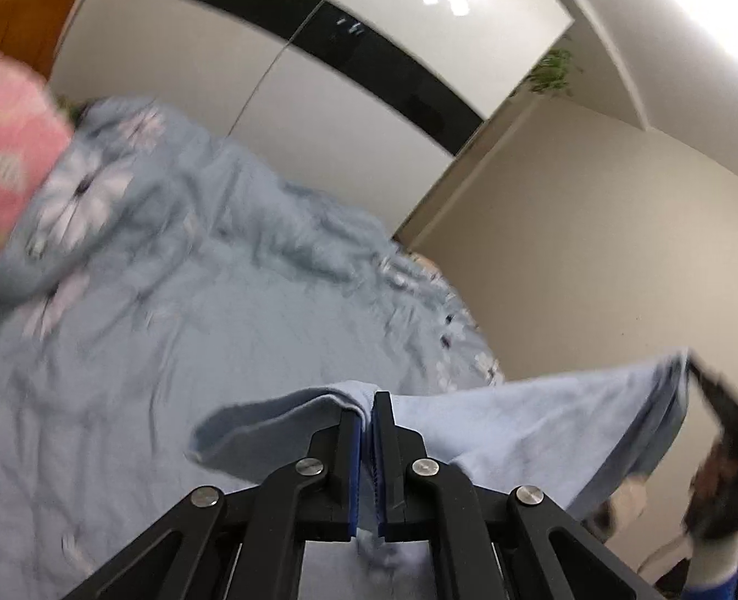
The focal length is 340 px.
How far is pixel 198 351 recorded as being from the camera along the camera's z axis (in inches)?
18.93

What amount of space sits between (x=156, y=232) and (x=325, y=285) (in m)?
0.421

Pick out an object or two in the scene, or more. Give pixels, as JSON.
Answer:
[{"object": "light blue garment", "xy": [531, 418]}]

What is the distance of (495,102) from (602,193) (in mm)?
1221

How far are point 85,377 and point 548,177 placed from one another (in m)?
2.968

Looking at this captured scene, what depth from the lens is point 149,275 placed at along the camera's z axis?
47.4 centimetres

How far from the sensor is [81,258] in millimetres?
350

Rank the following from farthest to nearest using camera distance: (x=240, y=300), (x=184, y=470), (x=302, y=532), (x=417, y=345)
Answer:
(x=417, y=345)
(x=240, y=300)
(x=184, y=470)
(x=302, y=532)

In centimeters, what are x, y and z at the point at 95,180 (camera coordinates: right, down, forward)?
(-41.8, -18.7, 36.6)

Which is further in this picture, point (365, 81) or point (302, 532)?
point (365, 81)

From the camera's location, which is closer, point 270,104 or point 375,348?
point 375,348

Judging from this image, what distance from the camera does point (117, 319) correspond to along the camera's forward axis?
15.47 inches

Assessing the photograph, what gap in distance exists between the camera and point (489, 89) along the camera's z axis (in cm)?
129.7

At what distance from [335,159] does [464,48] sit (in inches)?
31.55

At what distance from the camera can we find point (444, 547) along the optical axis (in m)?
0.048

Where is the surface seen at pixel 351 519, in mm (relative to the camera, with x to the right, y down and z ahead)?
(-3, 47, 62)

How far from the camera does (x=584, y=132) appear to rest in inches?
86.58

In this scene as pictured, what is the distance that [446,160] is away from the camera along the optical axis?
1523 millimetres
